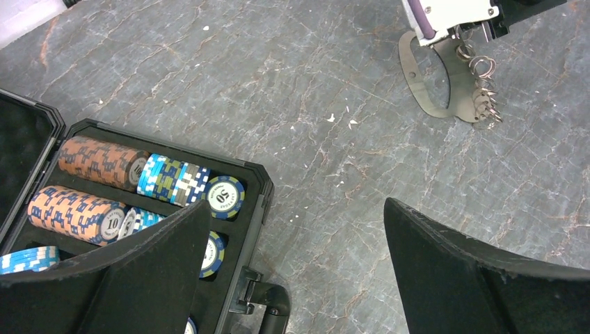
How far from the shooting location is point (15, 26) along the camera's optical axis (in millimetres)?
392

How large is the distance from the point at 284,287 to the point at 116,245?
0.212 metres

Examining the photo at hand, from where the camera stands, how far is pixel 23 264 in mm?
235

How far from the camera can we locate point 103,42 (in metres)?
0.382

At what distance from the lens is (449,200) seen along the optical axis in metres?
0.318

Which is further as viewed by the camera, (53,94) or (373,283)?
(53,94)

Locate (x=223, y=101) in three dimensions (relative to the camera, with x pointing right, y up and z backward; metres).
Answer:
(-0.090, 0.078, -0.355)

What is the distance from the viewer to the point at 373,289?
0.296 meters

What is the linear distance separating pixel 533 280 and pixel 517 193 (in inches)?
12.77

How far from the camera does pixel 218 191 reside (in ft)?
0.896

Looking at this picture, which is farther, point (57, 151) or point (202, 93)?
point (202, 93)

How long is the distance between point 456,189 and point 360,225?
11.0cm

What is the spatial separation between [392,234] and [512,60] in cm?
35.2

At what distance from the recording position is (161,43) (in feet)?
1.245

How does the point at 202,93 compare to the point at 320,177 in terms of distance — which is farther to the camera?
the point at 202,93

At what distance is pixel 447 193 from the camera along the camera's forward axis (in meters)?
0.320

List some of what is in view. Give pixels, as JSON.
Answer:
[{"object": "keyring", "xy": [411, 73]}]

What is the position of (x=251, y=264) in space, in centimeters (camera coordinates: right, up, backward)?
(-4.9, -9.8, -30.3)
